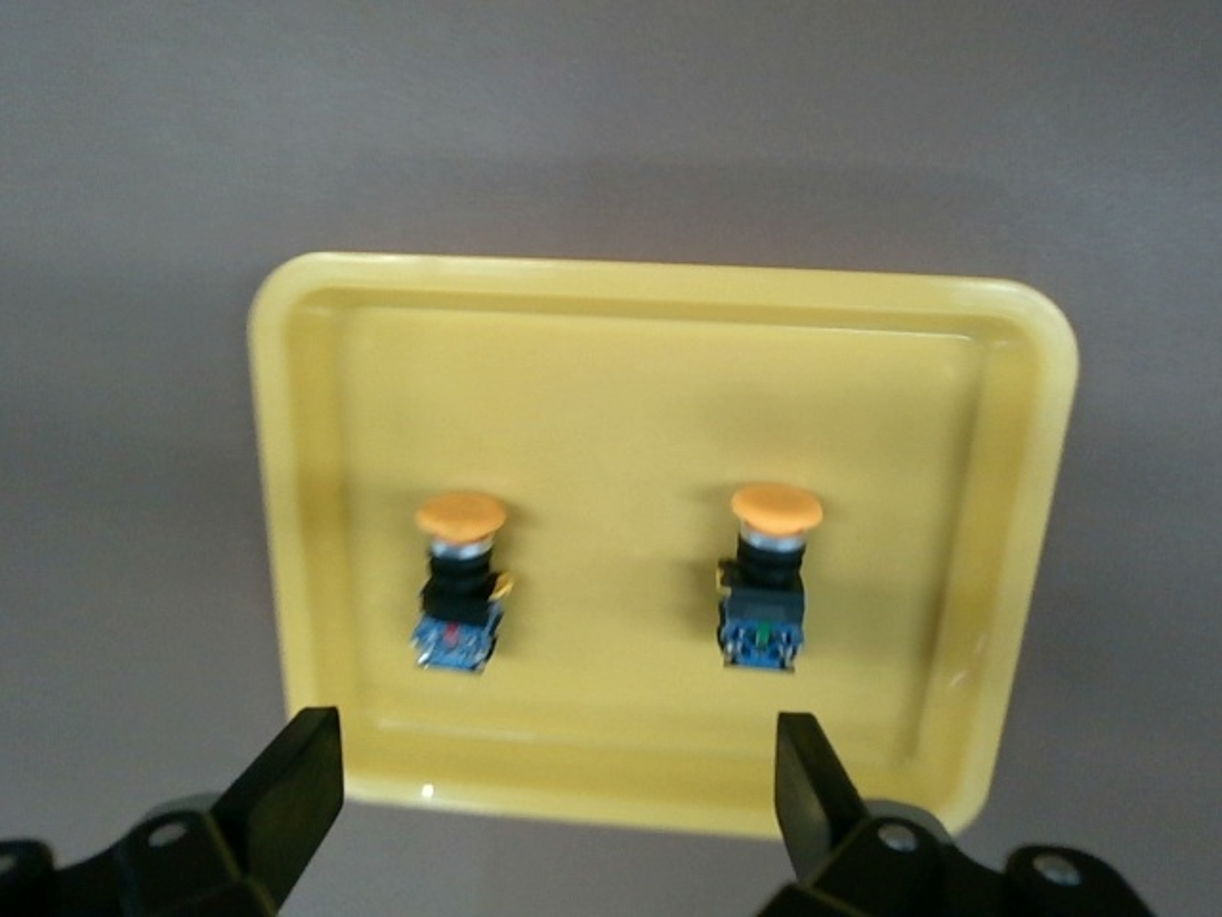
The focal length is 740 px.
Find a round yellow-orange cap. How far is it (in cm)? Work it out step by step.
Position in the image: (778, 511)
Edge pixels: (732, 510), (821, 510)
Size in pixels = 821 - 732 = 89 px
Physical size ≈ 3.8 cm
Distance from the camera = focal length * physical size / size in pixels = 740 * 3.8 / 89 = 31.6 cm
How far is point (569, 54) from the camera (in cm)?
29.3
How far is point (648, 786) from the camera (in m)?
0.366
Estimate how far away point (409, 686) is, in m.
0.380
